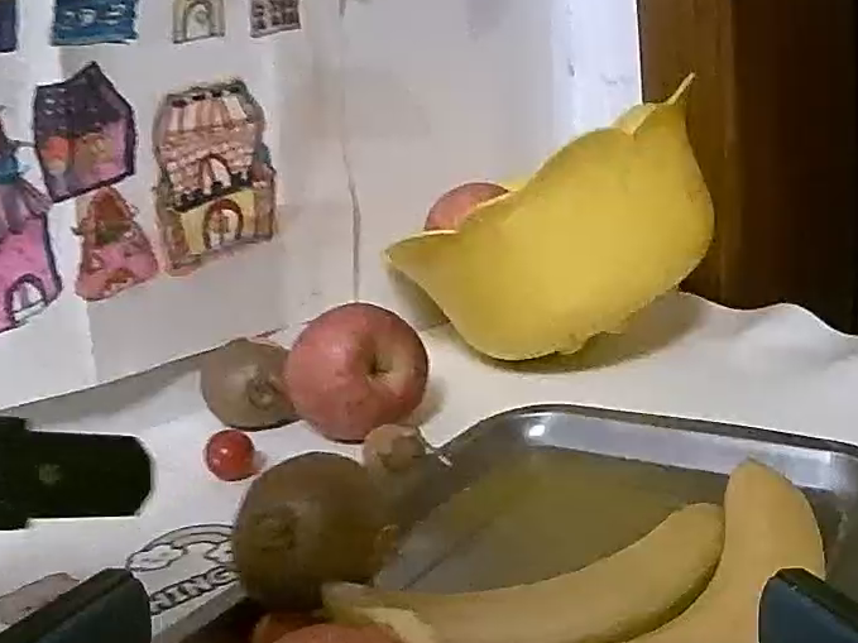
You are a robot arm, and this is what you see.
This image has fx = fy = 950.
Is the kiwi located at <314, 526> over 0.9 inches across?
[A] Yes
[B] No
A
the spot where the cherry tomato located at <229, 451> is: what camera-relative move (left/right, up/down, forward/back) gets the yellow bowl located at <545, 269> there?
[A] 6.2 inches left; 3.6 inches down; 1.9 inches back
[B] 6.2 inches left; 3.6 inches up; 1.9 inches back
[C] 6.2 inches right; 3.6 inches up; 1.9 inches back
[D] 6.2 inches right; 3.6 inches down; 1.9 inches back
A
Which way, up or down in the image, would the apple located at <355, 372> have to slide to end up at the yellow bowl located at <545, 269>?
[A] down
[B] up
B
To be placed on the kiwi, does the yellow bowl located at <545, 269> have to go down or up in the frame?
[A] down
[B] up
A
Which horizontal direction in the frame leads the apple to the yellow bowl located at <545, 269>?
[A] left
[B] right
B
Quick one: in the image, is the yellow bowl located at <545, 269> right of the kiwi or left of it?
[A] right
[B] left
A
